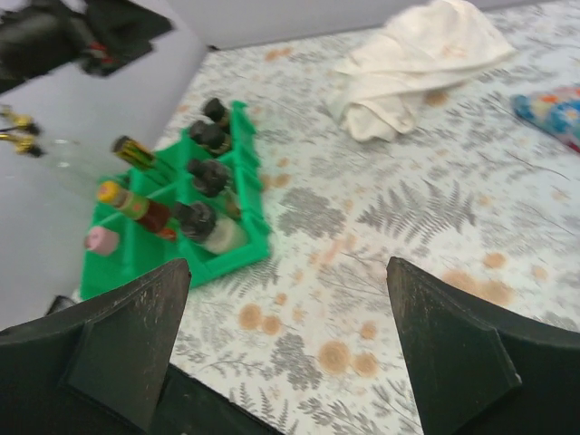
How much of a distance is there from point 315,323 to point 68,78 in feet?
2.324

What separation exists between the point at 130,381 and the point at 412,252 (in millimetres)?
421

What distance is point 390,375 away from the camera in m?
0.414

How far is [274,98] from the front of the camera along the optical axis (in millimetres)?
738

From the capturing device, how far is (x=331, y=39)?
736 millimetres

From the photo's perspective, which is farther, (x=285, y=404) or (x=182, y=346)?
(x=182, y=346)

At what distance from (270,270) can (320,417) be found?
8.50 inches

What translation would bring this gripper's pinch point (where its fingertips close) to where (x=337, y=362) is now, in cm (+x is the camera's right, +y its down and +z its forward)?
(6.1, 15.9, 29.8)

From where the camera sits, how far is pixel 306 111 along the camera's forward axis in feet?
2.212

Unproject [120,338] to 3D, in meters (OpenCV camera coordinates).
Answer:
(-0.043, 0.030, 0.089)

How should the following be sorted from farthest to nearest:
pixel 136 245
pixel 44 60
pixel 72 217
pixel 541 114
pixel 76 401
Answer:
pixel 72 217 > pixel 136 245 > pixel 541 114 > pixel 44 60 > pixel 76 401

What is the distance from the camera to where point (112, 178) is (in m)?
0.780

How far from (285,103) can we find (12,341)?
2.305 feet

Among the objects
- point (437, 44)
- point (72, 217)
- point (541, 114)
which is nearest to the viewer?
point (541, 114)

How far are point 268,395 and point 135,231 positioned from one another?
36.3 cm

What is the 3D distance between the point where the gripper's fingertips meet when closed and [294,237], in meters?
0.412

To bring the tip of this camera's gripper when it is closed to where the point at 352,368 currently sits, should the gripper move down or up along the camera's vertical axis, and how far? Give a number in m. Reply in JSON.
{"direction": "down", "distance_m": 0.161}

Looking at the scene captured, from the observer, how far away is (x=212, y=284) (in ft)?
1.966

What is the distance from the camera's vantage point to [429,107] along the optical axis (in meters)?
0.549

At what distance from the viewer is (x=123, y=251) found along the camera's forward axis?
0.668 metres

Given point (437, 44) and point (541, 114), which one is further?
point (437, 44)

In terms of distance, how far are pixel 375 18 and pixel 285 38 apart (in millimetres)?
231

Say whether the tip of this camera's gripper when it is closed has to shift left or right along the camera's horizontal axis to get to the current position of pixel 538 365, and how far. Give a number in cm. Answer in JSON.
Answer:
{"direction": "right", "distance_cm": 4.3}

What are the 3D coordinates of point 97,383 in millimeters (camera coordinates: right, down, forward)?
(-43, 36, 79)

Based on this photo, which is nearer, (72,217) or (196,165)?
(196,165)

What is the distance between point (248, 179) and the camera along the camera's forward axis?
583 millimetres

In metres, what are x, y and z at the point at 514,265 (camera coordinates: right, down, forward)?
(0.256, 0.050, 0.403)
